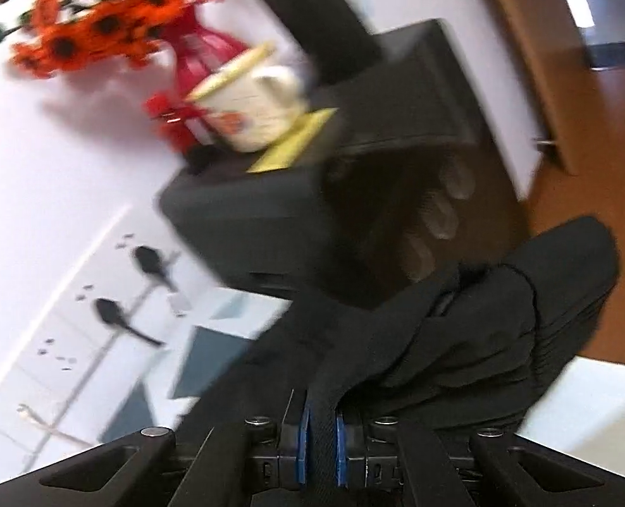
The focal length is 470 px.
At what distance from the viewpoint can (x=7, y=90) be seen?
0.458 metres

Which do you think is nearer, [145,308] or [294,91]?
[294,91]

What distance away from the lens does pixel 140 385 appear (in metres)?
0.574

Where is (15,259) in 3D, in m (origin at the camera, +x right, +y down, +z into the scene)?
(-0.360, 0.004, 0.486)

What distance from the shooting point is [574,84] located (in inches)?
57.51

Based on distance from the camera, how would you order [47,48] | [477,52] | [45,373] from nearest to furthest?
[47,48] < [45,373] < [477,52]

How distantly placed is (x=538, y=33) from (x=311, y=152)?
1250 millimetres

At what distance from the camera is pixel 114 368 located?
0.572 m

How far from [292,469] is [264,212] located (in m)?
0.362

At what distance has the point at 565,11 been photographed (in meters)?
1.462

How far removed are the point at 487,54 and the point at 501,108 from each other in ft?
0.551

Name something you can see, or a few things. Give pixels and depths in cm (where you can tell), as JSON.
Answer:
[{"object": "black garment", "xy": [472, 332]}, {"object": "cup", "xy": [249, 105], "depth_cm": 40.9}, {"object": "red vase", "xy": [202, 52], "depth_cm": 50.3}, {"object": "black cabinet", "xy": [345, 206], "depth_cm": 39.7}]

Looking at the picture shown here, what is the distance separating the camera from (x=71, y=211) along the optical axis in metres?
0.530

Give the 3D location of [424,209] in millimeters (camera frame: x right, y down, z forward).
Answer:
(117, -46, 478)

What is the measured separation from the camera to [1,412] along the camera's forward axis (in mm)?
473

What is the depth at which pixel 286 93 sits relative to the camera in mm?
414

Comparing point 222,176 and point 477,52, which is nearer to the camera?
point 222,176

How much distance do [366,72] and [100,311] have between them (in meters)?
0.430
